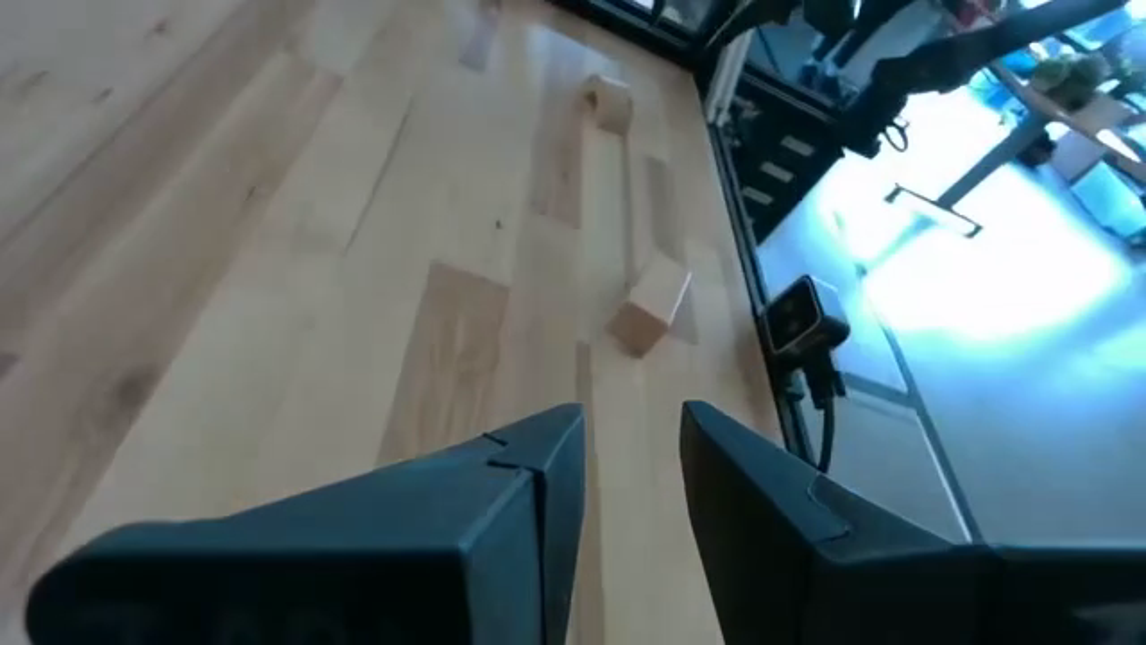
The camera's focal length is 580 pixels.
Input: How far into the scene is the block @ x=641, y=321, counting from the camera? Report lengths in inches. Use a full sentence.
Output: From the lens, the block @ x=641, y=321 is about 13.5 inches away.
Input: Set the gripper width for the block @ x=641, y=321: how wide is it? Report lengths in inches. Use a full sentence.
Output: A grasp on the block @ x=641, y=321 requires a jaw opening of about 1.2 inches.
